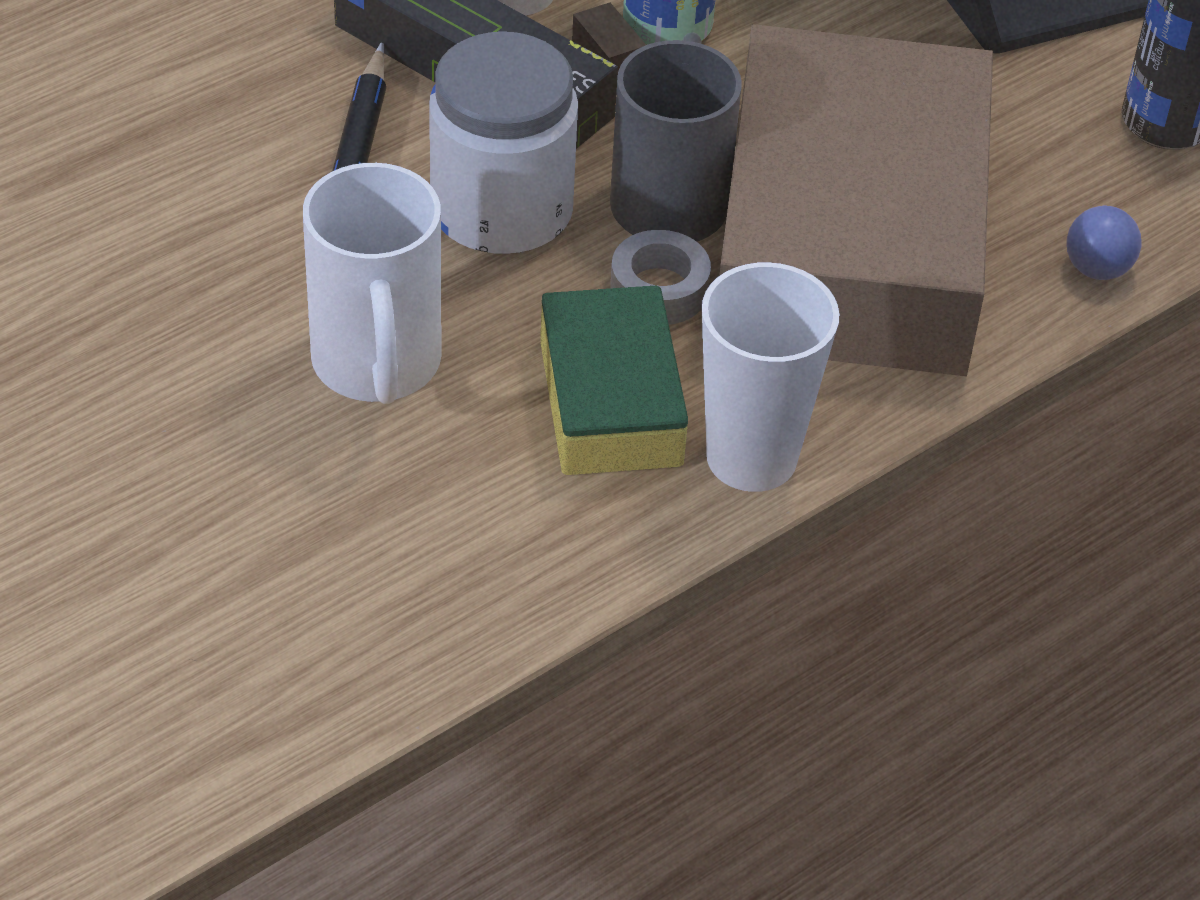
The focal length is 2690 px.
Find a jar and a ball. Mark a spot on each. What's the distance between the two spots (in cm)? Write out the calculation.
Jar: pixel (503, 142), depth ≈ 138.7 cm
Ball: pixel (1104, 242), depth ≈ 142.7 cm
Gap across the image ≈ 32.1 cm
Depth gap = 142.7 - 138.7 = 4.0 cm
Straight-line distance = sqrt(gap across the image^2 + depth gap^2) = sqrt(32.1^2 + 4.0^2) = 32.3 cm
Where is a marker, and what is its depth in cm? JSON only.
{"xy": [363, 114], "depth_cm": 149.3}
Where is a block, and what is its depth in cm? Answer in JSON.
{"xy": [605, 33], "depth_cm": 154.0}
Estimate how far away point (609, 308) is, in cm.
137.6
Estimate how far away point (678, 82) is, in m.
1.454
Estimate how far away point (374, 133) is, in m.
1.495
